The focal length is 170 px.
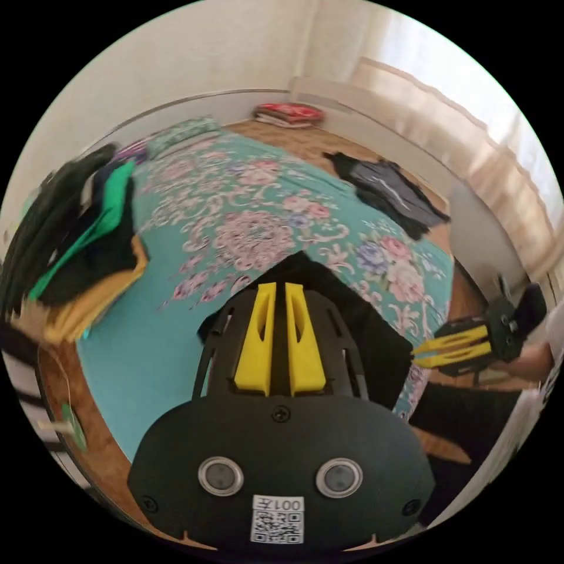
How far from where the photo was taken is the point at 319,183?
69.6 cm

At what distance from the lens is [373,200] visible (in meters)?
0.664

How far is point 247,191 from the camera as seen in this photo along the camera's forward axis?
0.610m

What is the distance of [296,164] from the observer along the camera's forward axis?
2.543 feet

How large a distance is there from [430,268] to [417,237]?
17.8 cm

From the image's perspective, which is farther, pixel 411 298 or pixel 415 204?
pixel 415 204

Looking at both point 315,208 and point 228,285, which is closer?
point 228,285

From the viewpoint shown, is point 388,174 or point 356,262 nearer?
point 356,262

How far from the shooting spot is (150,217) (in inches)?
20.20

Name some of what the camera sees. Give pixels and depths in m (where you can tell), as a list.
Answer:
- bed (147,352): 0.320 m
- dark garment (388,190): 0.765 m
- pants (376,341)

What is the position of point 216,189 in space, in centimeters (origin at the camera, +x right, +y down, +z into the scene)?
(-29.5, -42.0, 60.4)

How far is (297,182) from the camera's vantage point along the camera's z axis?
0.676 metres

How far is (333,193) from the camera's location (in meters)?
0.668

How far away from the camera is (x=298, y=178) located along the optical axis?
2.278 ft

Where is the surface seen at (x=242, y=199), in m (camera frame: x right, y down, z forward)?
(-0.166, -0.342, 0.582)

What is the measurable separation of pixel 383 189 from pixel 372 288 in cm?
71.7

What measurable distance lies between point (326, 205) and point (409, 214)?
503mm

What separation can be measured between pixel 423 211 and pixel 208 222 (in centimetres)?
120.1
